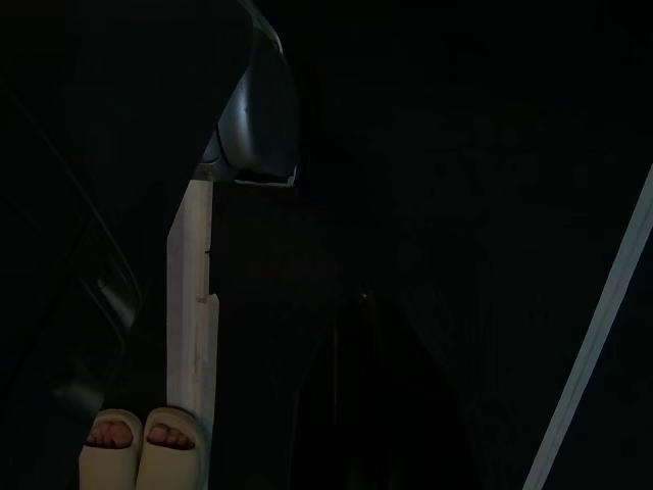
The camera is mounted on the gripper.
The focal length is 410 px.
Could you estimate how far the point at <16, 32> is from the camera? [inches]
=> around 4.4 inches
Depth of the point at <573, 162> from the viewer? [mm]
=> around 543 millimeters
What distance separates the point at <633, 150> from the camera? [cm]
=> around 53.7 centimeters
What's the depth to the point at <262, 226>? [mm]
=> around 587 millimeters
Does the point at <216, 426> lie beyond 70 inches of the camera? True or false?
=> false
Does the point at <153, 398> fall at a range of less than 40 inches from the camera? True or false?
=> true
